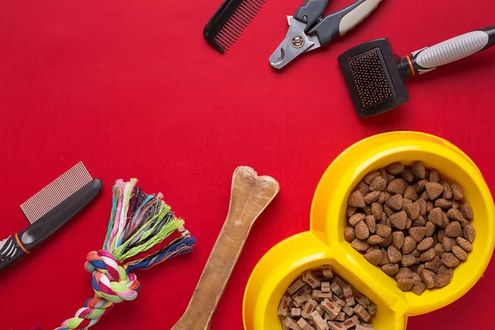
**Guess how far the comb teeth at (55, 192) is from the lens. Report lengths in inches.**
27.5 in or so.

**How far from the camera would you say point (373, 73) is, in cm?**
67.0 cm.

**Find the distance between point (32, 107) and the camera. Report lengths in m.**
The camera is 0.708 m from point (32, 107).

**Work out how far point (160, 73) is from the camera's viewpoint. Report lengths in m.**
It's 0.706 m away.

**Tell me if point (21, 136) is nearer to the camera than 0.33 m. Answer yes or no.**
no

